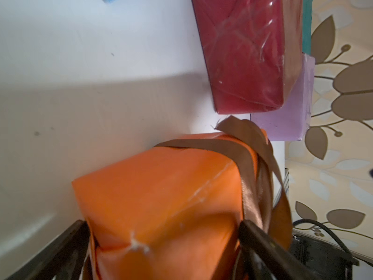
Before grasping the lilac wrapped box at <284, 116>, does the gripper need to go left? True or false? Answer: false
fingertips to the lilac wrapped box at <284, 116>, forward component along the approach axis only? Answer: 18.9 centimeters
